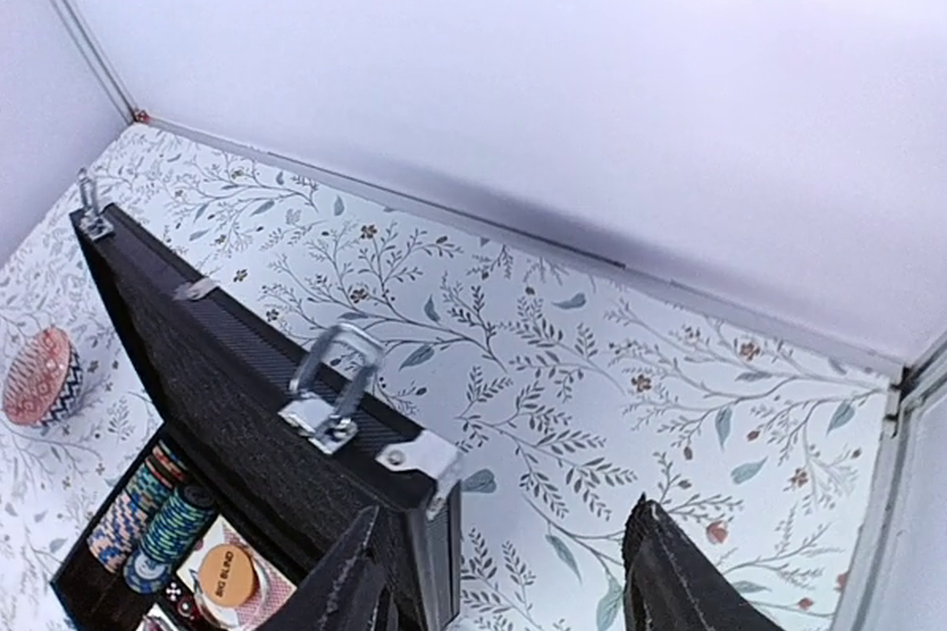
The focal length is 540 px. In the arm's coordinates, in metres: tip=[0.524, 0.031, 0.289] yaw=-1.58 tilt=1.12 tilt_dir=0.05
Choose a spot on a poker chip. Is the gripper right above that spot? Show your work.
Poker chip: pixel (145, 574)
Where the gripper would land: (560, 591)
Gap right in the picture ≈ -0.320 m
Gap up in the picture ≈ -0.020 m (measured in the arm's xy plane; from this camera angle, the point appears above the landing spot)
Picture right, in the arm's axes = (cos(yaw), sin(yaw)) = (cos(-1.58), sin(-1.58)) = (-0.009, -1.000)
Picture up, in the arm's axes = (-sin(yaw), cos(yaw)) = (1.000, -0.009)
Move = gap right * picture right + gap up * picture up = -0.320 * (-0.009, -1.000) + (-0.020) * (1.000, -0.009) = (-0.017, 0.320) m
New position = tip + move = (0.524, 0.031) + (-0.017, 0.320) = (0.507, 0.351) m
Length of the move = sqrt((-0.017)^2 + 0.320^2) = 0.320 m
Lined up (within 0.02 m)? 0.320 >= 0.02, so no
